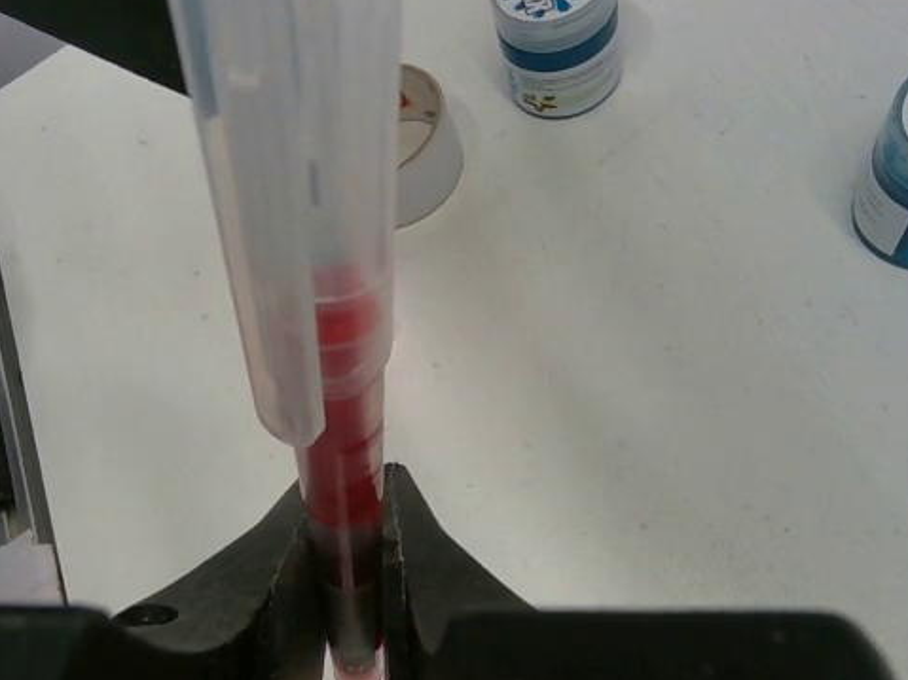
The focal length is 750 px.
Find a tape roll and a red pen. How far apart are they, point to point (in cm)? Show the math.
Tape roll: at (427, 144), depth ≈ 39.5 cm
Red pen: at (336, 311), depth ≈ 6.2 cm
Difference across the image ≈ 13.0 cm
Depth difference = 39.5 - 6.2 = 33.3 cm
Total distance = √(difference across the image² + depth difference²) = √(13.0² + 33.3²) = 35.7 cm
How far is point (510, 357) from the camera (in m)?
0.385
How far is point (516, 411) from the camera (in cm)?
37.3
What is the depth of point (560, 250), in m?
0.397
